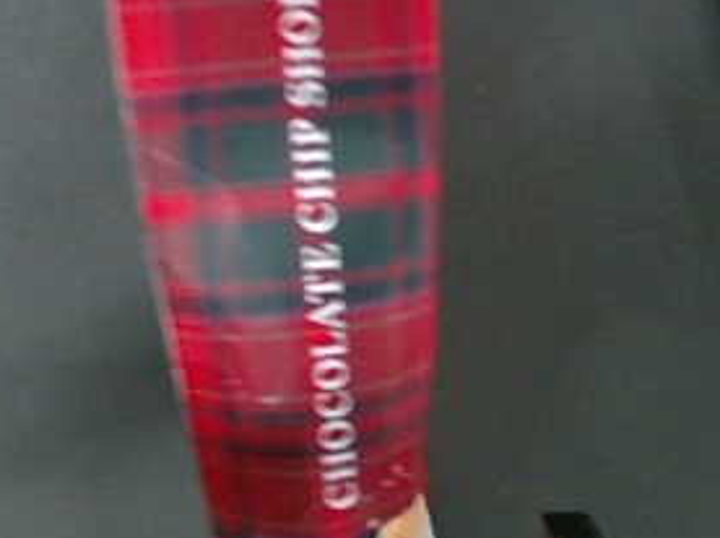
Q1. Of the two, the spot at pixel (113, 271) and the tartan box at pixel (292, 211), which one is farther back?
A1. spot at pixel (113, 271)

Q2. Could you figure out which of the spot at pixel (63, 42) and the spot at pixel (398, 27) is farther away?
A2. spot at pixel (63, 42)

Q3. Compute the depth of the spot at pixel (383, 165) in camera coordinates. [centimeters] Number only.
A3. 11.4

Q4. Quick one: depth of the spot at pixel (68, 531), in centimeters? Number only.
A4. 22.5

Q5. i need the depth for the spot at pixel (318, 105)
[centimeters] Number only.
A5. 10.9

